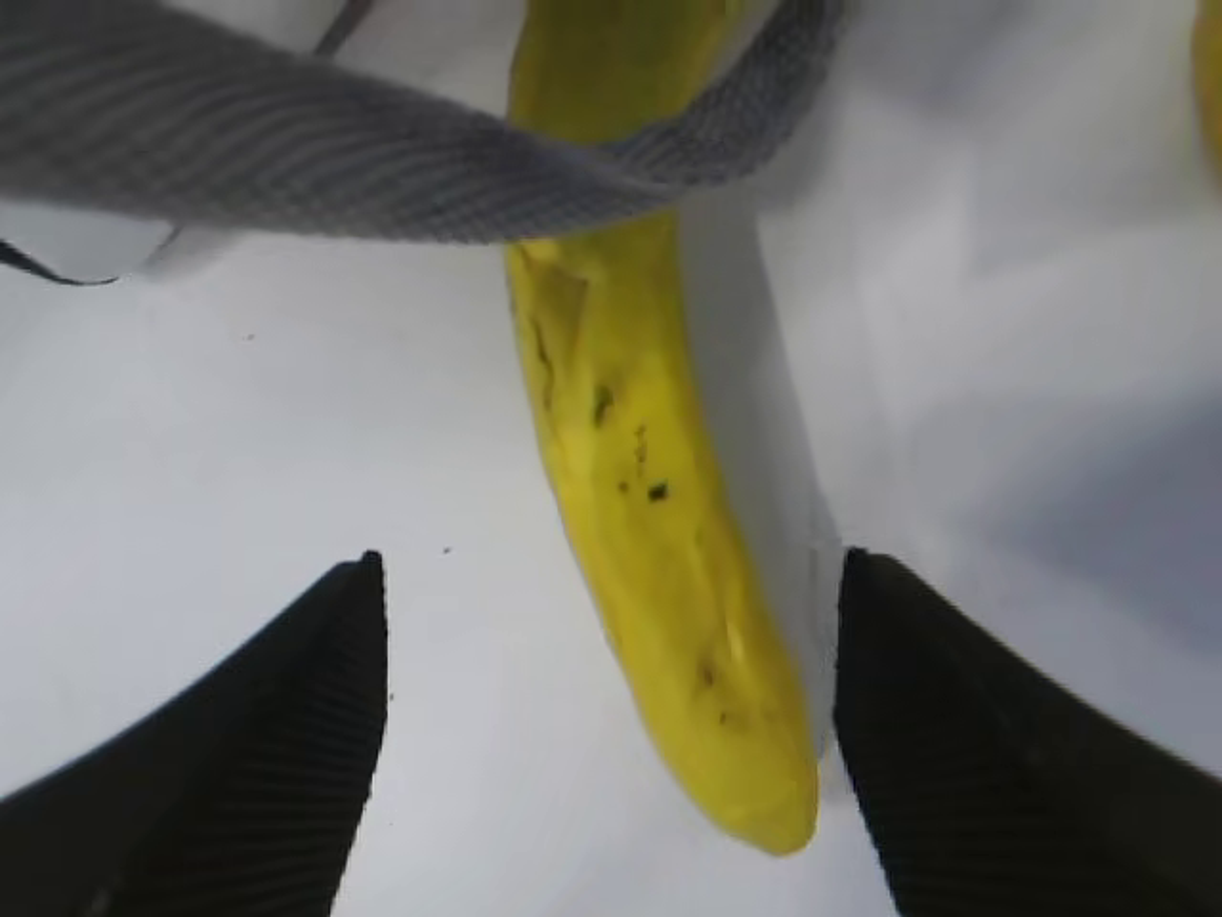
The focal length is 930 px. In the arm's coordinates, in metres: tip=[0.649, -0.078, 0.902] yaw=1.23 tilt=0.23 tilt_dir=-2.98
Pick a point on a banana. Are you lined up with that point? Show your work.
Banana: pixel (629, 440)
Going straight down, the gripper lands at: (631, 502)
Offset right in the picture ≈ -0.001 m
Offset up in the picture ≈ 0.011 m
Picture right, in the arm's axes = (cos(yaw), sin(yaw)) = (cos(1.23), sin(1.23)) = (0.334, 0.942)
Picture up, in the arm's axes = (-sin(yaw), cos(yaw)) = (-0.942, 0.334)
Move = offset right × picture right + offset up × picture up = -0.001 × (0.334, 0.942) + 0.011 × (-0.942, 0.334) = (-0.011, 0.003) m
Goal = tip + move = (0.649, -0.078) + (-0.011, 0.003) = (0.638, -0.075) m
Distance to move = √((-0.011)² + 0.003²) = 0.011 m
Lined up (within 0.02 m)? 0.011 < 0.02, so yes
